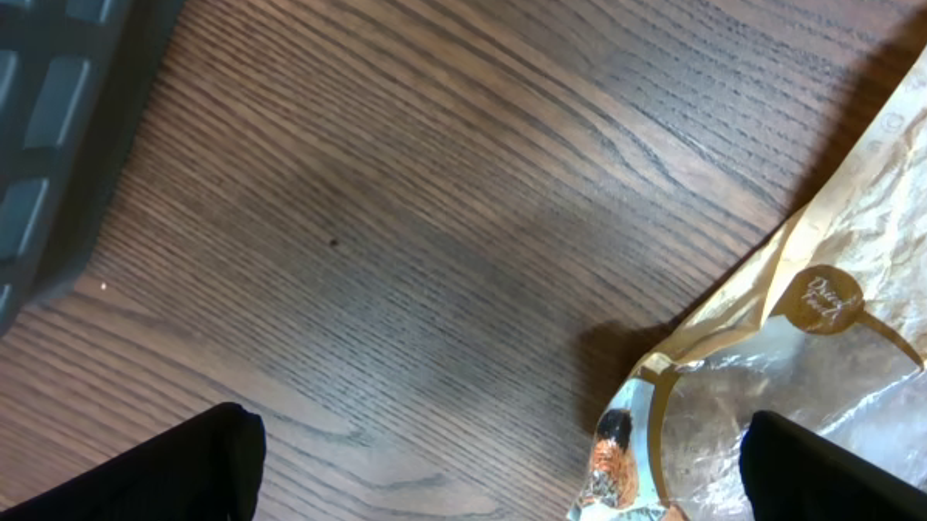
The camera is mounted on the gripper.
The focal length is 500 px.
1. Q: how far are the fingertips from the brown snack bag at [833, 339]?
about 12.7 centimeters
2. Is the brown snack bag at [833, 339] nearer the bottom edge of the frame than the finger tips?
no
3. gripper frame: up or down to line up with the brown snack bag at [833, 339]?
down
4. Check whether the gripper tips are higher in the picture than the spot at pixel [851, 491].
yes
